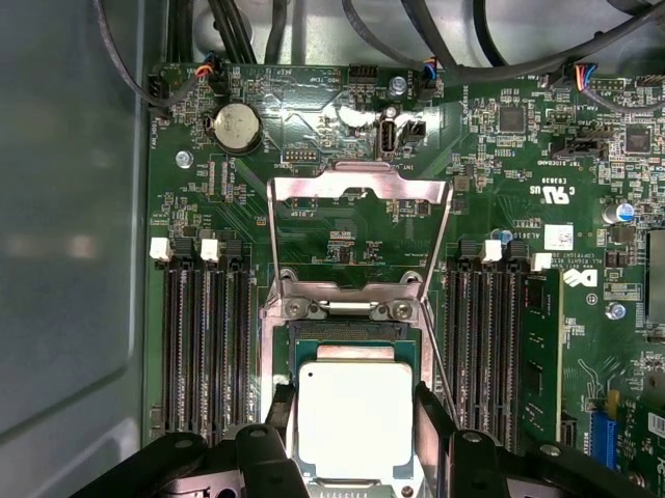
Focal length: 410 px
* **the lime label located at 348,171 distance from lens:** Not in frame
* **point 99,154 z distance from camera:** 0.148 m
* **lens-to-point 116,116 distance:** 0.159 m
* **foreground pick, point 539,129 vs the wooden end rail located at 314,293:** No wooden end rail in this image
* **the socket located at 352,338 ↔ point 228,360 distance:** 0.062 m
